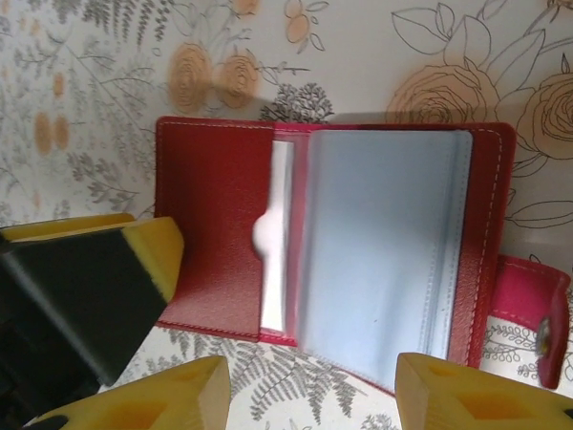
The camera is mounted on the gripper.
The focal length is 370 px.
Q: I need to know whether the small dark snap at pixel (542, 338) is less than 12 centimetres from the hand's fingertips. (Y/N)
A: Y
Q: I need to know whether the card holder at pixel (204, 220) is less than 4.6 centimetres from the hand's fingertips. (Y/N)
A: N
